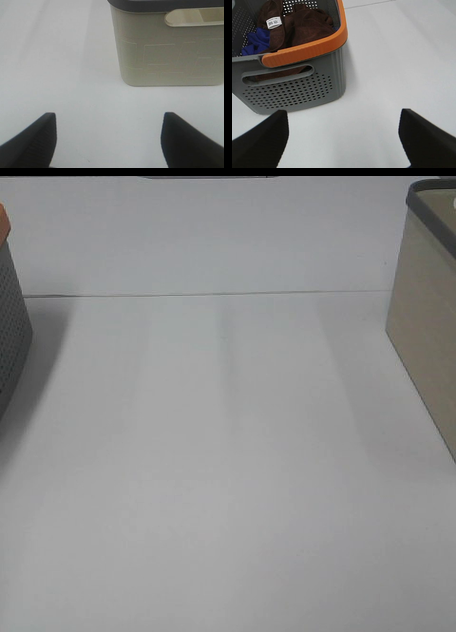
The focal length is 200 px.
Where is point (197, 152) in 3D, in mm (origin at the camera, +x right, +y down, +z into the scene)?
(33, 26, 82)

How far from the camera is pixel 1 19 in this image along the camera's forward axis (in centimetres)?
60.1

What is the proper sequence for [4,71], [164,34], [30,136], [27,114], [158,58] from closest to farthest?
1. [30,136]
2. [164,34]
3. [158,58]
4. [27,114]
5. [4,71]

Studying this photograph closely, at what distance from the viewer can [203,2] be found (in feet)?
0.863

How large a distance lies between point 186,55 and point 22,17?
49.4 cm

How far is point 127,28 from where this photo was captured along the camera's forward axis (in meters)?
0.303

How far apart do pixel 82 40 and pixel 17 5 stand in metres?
0.284

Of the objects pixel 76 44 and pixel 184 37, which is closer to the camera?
pixel 184 37

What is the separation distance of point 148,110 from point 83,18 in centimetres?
34.1

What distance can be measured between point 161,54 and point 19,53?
36.1 cm

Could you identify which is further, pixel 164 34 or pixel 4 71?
pixel 4 71

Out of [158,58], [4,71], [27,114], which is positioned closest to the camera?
[158,58]

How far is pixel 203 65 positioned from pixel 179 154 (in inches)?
12.11

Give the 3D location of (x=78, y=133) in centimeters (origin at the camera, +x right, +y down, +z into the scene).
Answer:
(-6.1, 9.1, 38.1)

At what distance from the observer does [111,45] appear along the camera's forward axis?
1.689 feet

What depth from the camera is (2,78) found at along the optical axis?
1.537 ft

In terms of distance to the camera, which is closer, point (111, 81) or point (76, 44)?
point (111, 81)

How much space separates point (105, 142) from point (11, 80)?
26.3cm

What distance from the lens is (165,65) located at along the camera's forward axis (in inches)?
14.50

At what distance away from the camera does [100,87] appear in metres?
0.440

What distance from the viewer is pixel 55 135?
0.386 feet

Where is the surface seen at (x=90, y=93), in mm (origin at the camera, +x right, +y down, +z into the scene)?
(-45, 21, 431)

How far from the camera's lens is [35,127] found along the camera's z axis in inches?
3.79
